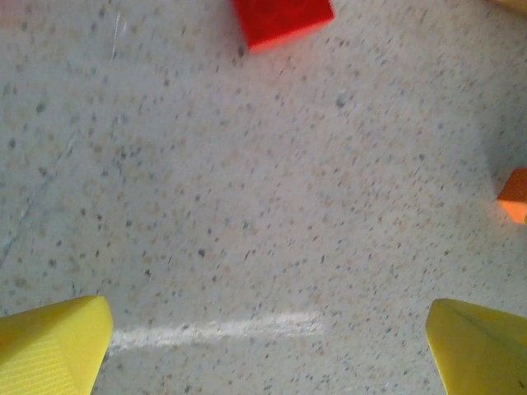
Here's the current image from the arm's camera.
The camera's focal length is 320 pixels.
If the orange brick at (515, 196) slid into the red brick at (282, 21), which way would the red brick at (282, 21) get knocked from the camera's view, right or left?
Left.
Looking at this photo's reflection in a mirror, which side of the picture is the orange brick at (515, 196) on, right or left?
Left.
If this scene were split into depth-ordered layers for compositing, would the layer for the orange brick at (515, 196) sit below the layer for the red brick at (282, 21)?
Yes.
